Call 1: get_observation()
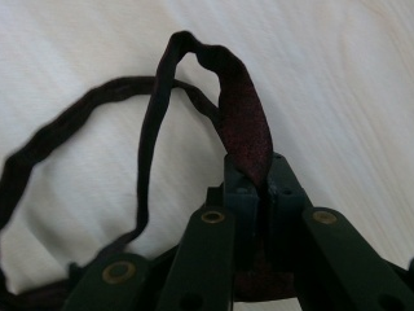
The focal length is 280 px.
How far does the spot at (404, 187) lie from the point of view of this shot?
5.2 inches, roughly.
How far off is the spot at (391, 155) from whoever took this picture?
Approximately 5.1 inches.
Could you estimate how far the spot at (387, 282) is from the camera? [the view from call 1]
It's roughly 1.9 inches from the lens.
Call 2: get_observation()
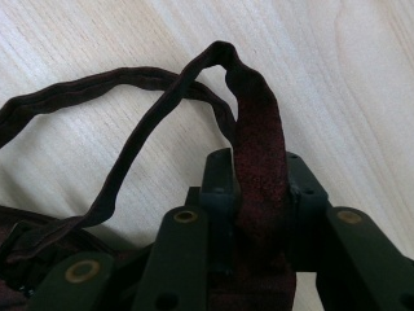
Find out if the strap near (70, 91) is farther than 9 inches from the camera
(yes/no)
No
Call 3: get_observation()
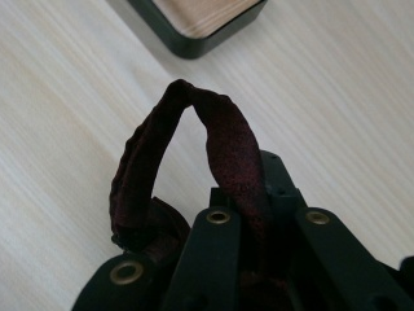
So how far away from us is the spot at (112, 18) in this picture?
8.5 inches or so.
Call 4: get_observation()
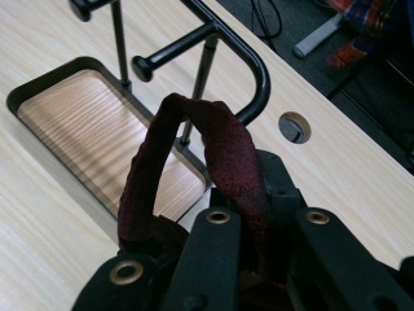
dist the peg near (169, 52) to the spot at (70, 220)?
Around 8.2 inches, point to point.
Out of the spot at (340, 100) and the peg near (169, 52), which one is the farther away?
It's the spot at (340, 100).
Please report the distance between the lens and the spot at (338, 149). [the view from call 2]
4.7 inches.
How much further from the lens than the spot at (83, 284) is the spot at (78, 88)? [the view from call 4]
About 2.3 inches.
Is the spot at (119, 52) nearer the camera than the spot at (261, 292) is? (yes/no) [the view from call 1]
No
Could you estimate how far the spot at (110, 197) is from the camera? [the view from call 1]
Looks like 4.8 inches.
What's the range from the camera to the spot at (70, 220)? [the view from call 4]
About 10.7 inches.
